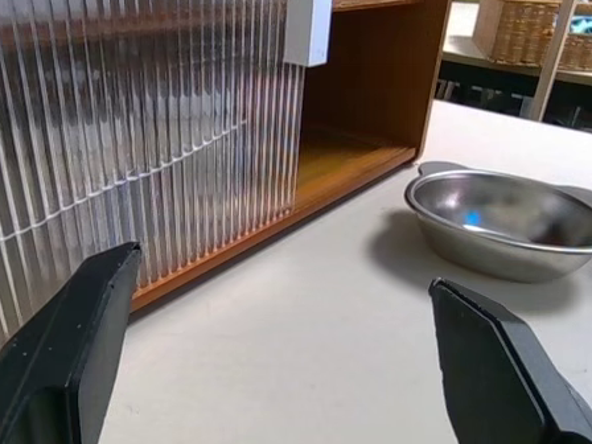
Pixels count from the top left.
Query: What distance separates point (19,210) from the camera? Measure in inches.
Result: 8.8 inches.
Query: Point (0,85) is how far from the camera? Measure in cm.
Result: It's 20.0 centimetres away.
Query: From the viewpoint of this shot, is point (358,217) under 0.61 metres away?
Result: yes
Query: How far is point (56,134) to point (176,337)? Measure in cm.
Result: I get 13.4 centimetres.
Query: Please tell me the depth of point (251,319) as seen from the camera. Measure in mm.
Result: Estimated at 318 millimetres.
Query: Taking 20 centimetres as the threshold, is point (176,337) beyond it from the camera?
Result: yes
